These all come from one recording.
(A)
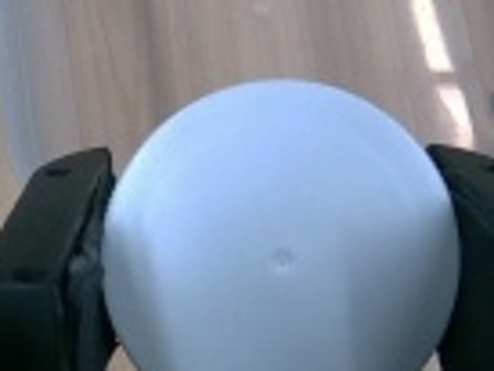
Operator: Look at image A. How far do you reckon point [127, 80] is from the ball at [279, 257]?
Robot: roughly 18 cm
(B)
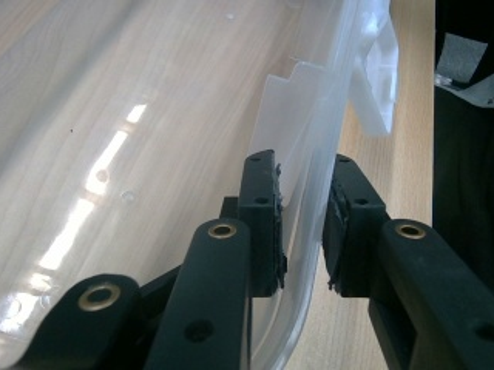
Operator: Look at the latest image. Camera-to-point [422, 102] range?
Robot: roughly 24 cm
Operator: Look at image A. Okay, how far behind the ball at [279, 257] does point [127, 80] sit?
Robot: roughly 17 cm
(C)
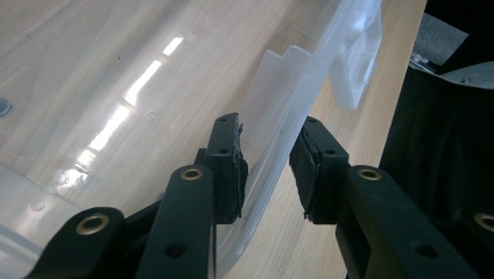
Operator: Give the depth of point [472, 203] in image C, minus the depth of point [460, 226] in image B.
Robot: -4 cm
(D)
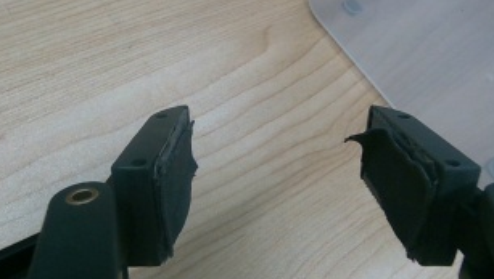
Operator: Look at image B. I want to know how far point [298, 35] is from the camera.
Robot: roughly 26 cm
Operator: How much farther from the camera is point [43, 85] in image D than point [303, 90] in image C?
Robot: 7 cm
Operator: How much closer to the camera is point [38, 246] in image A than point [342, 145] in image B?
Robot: 14 cm
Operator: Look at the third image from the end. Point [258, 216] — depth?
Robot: roughly 8 cm
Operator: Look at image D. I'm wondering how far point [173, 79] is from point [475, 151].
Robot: roughly 16 cm
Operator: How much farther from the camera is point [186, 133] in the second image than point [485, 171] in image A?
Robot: 11 cm
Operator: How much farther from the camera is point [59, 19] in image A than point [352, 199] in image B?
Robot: 18 cm
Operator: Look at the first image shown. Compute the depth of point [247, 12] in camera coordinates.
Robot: roughly 27 cm
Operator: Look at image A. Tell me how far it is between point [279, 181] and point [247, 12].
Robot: roughly 19 cm
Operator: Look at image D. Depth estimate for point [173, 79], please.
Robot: roughly 17 cm
